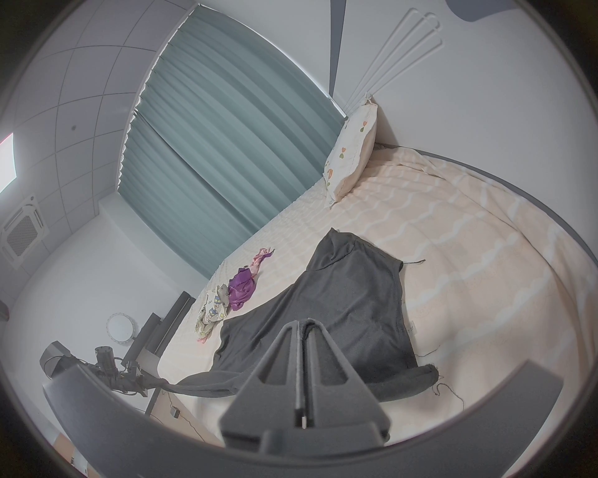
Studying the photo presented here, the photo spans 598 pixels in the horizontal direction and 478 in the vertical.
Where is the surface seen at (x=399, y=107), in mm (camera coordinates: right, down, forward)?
(275, -360, 315)

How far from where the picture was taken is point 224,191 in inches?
69.29

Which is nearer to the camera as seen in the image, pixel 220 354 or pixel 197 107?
pixel 220 354

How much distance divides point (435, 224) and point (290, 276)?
0.401m

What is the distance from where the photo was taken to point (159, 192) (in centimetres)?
179.3

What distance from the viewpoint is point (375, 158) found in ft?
2.085

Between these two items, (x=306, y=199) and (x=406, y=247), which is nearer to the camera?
(x=406, y=247)

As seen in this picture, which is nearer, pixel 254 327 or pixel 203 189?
pixel 254 327

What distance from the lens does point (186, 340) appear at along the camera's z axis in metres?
0.765

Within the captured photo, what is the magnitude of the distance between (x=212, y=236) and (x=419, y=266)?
2.347 metres

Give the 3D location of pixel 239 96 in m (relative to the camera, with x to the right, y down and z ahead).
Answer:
(-0.559, -1.364, 1.167)

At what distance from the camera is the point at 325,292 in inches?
12.71

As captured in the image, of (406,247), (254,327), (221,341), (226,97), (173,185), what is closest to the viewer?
(406,247)

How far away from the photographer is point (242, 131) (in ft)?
4.490

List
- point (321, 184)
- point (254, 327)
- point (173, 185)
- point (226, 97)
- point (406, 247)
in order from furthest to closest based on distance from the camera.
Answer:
point (173, 185)
point (226, 97)
point (321, 184)
point (254, 327)
point (406, 247)

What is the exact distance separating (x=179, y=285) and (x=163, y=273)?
1.109ft

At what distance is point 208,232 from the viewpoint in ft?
6.812

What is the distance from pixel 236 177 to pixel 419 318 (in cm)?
188.4

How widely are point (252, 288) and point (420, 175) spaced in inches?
26.80

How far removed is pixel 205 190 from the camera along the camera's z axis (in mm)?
1728

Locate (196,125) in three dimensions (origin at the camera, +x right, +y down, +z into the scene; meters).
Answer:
(-1.108, -1.229, 1.331)

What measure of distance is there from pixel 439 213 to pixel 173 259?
3308 mm

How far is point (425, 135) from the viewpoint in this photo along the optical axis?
0.301 m
